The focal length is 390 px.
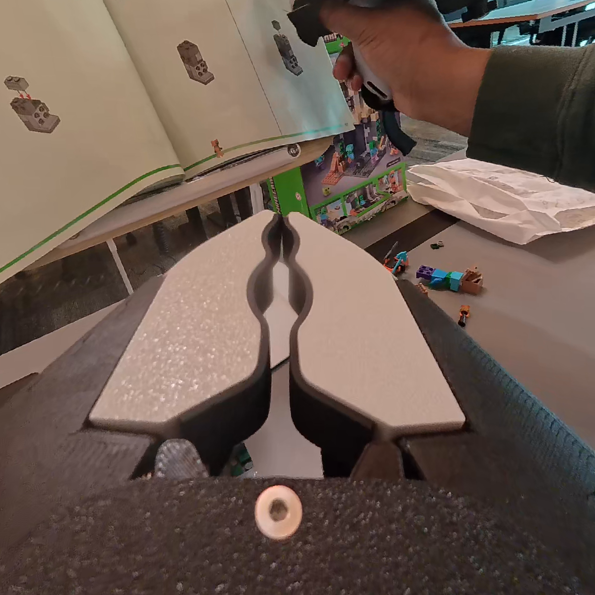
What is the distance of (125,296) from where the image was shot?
1816 mm

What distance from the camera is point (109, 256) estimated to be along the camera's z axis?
2160 mm

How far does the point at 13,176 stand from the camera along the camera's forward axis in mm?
231

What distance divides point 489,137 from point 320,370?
9.55 inches

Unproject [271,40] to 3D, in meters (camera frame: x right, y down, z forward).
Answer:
(-0.024, -0.234, 0.322)

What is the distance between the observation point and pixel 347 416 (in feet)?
0.227

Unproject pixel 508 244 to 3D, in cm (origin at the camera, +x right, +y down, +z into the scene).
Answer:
(24.9, -6.7, 46.7)

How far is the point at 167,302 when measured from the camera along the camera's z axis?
87mm

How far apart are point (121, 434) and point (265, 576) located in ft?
0.100

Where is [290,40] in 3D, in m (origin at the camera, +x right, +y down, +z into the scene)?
(-0.007, -0.243, 0.336)

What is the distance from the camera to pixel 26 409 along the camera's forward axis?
6.6cm

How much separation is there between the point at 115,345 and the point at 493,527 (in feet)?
0.219

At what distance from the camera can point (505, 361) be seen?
0.337 metres

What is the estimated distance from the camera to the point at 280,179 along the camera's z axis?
51.1 cm

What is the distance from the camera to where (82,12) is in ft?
0.794
